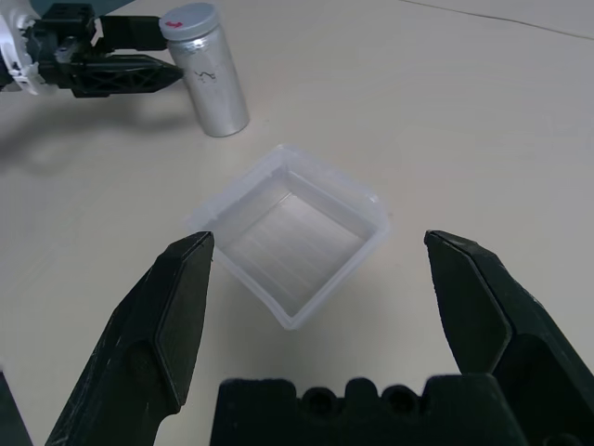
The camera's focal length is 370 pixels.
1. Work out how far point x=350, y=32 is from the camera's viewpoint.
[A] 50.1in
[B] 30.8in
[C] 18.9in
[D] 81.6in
[C]
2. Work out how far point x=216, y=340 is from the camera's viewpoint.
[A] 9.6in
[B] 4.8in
[A]
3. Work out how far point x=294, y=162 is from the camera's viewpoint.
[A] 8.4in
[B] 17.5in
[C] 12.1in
[C]
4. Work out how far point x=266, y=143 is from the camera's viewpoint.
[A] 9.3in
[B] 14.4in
[B]
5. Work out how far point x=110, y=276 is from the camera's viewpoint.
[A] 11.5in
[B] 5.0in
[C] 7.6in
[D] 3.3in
[A]
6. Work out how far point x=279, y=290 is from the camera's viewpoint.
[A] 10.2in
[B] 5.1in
[A]
